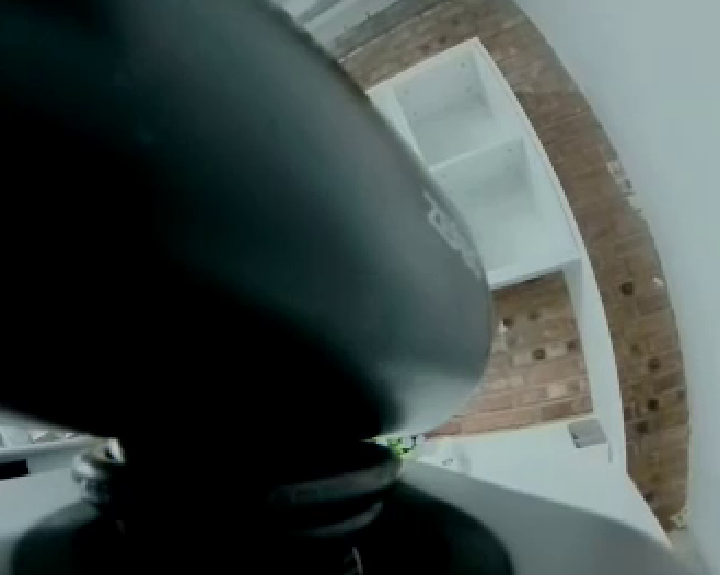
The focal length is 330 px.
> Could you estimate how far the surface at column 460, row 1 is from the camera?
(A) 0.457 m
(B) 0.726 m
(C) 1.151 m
(C)
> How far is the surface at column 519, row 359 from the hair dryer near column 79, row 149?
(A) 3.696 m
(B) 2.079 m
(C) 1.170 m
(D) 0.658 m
(C)
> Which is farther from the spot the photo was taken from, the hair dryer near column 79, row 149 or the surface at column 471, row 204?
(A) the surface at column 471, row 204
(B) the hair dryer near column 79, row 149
(A)
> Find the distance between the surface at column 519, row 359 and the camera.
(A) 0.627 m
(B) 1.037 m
(B)
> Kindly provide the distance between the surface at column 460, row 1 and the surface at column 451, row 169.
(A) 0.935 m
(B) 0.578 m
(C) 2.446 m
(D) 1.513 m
(A)
